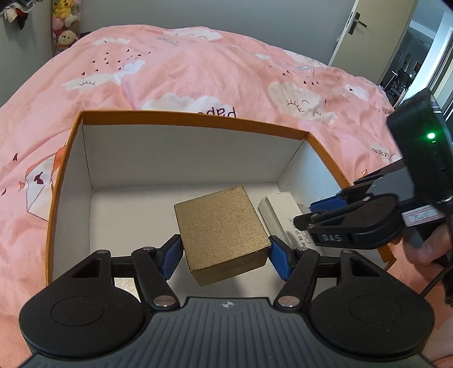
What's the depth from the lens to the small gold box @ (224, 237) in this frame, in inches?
5.3 inches from the camera.
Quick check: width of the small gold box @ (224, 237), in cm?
About 5.3 centimetres across.
